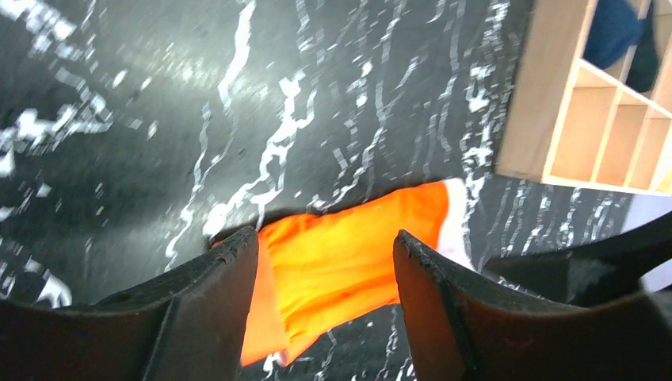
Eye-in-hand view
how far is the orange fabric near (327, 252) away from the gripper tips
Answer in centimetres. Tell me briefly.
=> About 9.7 cm.
